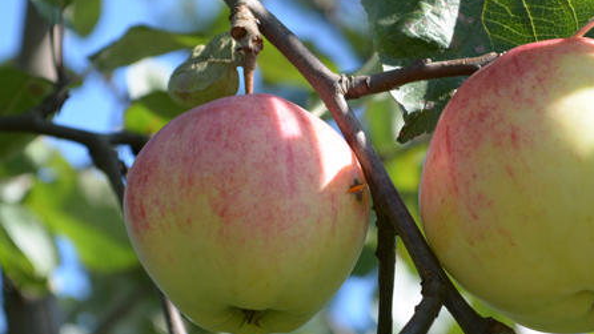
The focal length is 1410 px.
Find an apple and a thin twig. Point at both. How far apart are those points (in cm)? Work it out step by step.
Apple: at (564, 184), depth ≈ 33.3 cm
Thin twig: at (413, 75), depth ≈ 37.8 cm
Gap in the image plane ≈ 4.6 cm
Depth gap = 37.8 - 33.3 = 4.5 cm
Straight-line distance = √(gap in the image plane² + depth gap²) = √(4.6² + 4.5²) = 6.4 cm
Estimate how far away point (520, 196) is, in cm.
33.7
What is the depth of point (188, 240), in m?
0.348
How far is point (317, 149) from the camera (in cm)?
35.7
